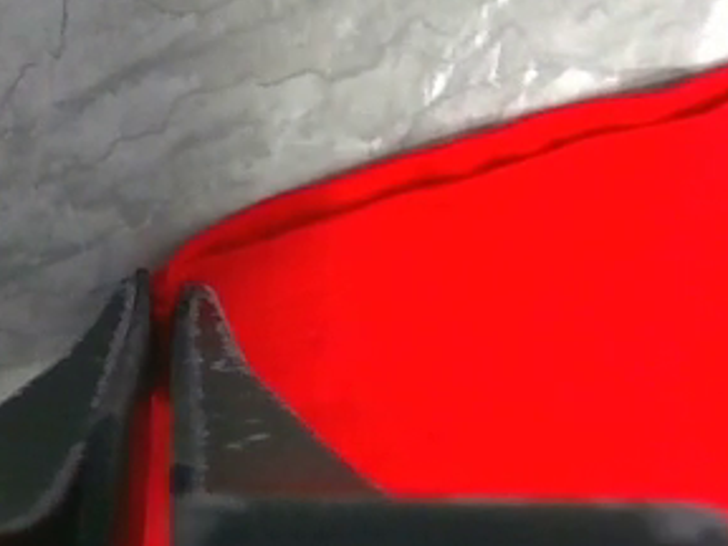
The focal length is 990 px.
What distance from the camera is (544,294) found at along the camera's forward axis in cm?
18.4

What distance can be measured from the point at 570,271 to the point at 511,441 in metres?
0.036

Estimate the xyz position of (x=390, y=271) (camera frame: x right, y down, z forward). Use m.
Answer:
(0.004, 0.000, 0.167)

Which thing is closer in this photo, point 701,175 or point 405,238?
point 405,238

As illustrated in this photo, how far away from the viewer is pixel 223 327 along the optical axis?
0.122 meters

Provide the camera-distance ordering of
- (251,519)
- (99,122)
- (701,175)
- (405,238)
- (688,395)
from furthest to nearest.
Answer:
(688,395)
(701,175)
(405,238)
(99,122)
(251,519)

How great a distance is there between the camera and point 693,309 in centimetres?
20.2

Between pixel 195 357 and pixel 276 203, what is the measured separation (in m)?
0.048

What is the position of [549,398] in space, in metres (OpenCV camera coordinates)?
(0.034, 0.023, 0.196)

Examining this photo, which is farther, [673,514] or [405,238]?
[405,238]

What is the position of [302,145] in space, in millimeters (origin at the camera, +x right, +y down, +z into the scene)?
(-10, -19, 149)

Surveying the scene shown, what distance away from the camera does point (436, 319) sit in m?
0.176

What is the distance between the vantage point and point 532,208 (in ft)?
0.568

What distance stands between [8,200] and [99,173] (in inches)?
0.52

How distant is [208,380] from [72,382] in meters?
0.014

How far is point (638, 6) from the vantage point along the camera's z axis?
165mm

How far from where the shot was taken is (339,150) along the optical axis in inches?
6.01

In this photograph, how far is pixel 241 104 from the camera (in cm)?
14.0

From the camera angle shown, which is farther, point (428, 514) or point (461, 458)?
point (461, 458)

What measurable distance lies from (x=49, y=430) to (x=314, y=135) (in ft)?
0.244

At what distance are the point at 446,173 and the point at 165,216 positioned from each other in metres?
0.046

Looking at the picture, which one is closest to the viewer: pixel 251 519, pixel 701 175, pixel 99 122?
pixel 251 519

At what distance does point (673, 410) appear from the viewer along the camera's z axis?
21.2 centimetres
